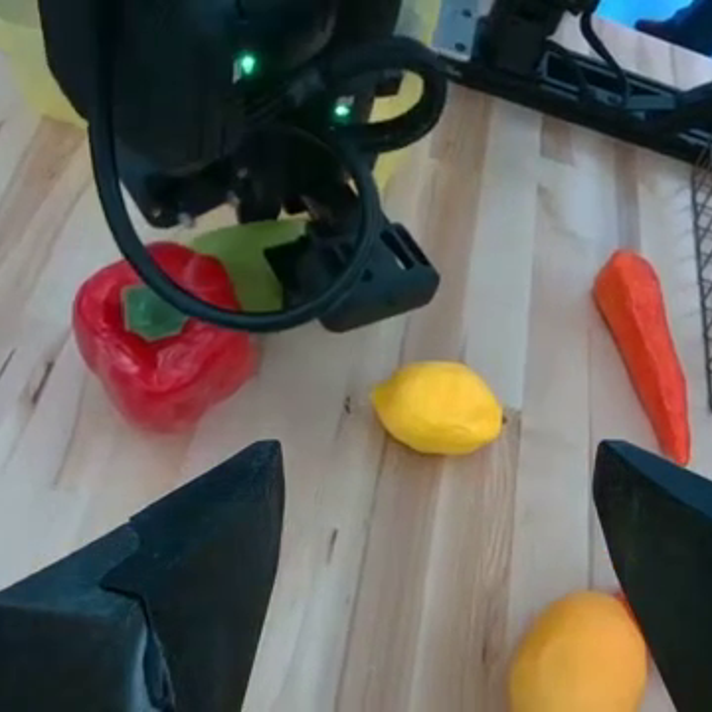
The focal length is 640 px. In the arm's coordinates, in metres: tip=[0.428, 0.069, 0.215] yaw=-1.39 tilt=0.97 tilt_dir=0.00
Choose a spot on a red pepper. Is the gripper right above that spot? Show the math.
Red pepper: pixel (171, 372)
Spot straight below the gripper: (287, 675)
Error right in the image ≈ -0.065 m
Error up in the image ≈ 0.103 m
Image right, in the arm's axes = (cos(yaw), sin(yaw)) = (cos(-1.39), sin(-1.39)) = (0.180, -0.984)
Image up, in the arm's axes = (-sin(yaw), cos(yaw)) = (0.984, 0.180)
Move = error right × image right + error up × image up = -0.065 × (0.180, -0.984) + 0.103 × (0.984, 0.180) = (0.090, 0.083) m
Goal = tip + move = (0.428, 0.069) + (0.090, 0.083) = (0.518, 0.152) m
Length of the move = √(0.090² + 0.083²) = 0.122 m
Lined up (within 0.02 m)? 0.122 ≥ 0.02, so no
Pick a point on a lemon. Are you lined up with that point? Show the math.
Lemon: pixel (440, 412)
Spot straight below the gripper: (287, 675)
Error right in the image ≈ 0.062 m
Error up in the image ≈ 0.117 m
Image right, in the arm's axes = (cos(yaw), sin(yaw)) = (cos(-1.39), sin(-1.39)) = (0.180, -0.984)
Image up, in the arm's axes = (-sin(yaw), cos(yaw)) = (0.984, 0.180)
Move = error right × image right + error up × image up = 0.062 × (0.180, -0.984) + 0.117 × (0.984, 0.180) = (0.126, -0.040) m
Goal = tip + move = (0.428, 0.069) + (0.126, -0.040) = (0.554, 0.029) m
Length of the move = √(0.126² + (-0.040)²) = 0.132 m
Lined up (within 0.02 m)? 0.132 ≥ 0.02, so no
